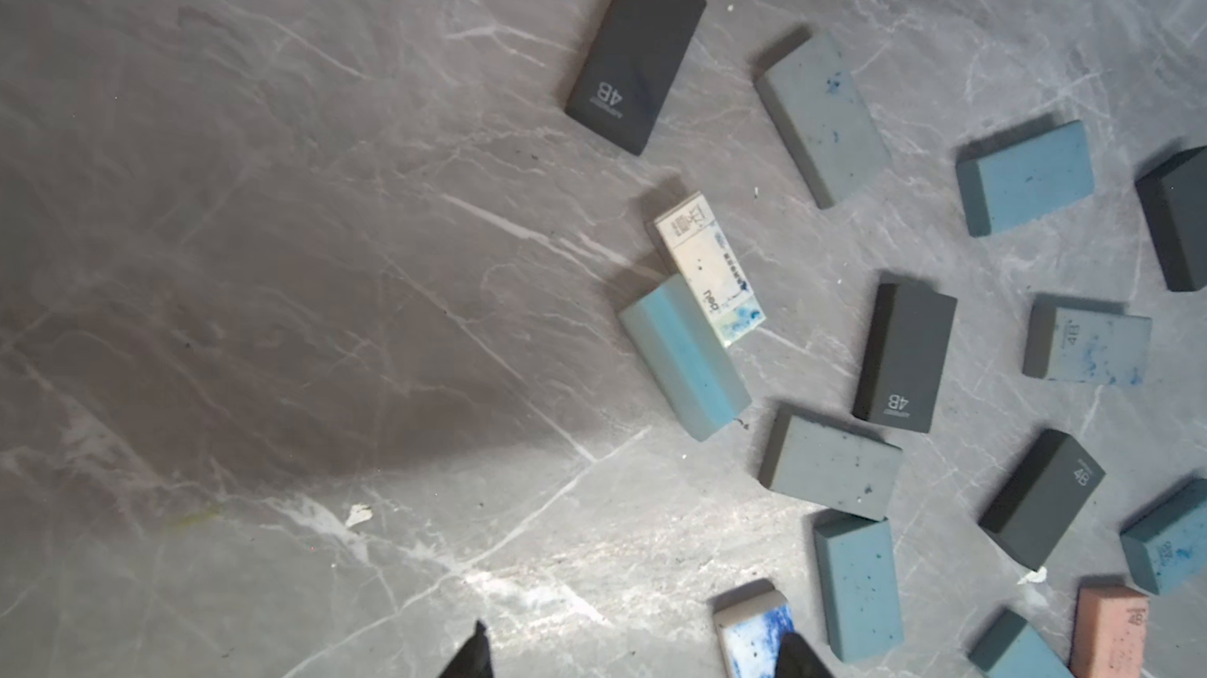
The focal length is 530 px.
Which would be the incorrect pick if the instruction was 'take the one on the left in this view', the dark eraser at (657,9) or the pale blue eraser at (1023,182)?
the pale blue eraser

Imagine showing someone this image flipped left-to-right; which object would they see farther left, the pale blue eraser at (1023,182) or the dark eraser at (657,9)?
the pale blue eraser

